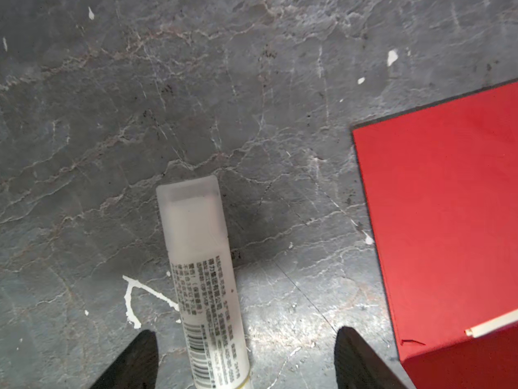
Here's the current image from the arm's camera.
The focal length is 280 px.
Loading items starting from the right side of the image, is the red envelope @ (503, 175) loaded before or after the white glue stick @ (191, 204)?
before
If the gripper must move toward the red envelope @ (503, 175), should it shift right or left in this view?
right
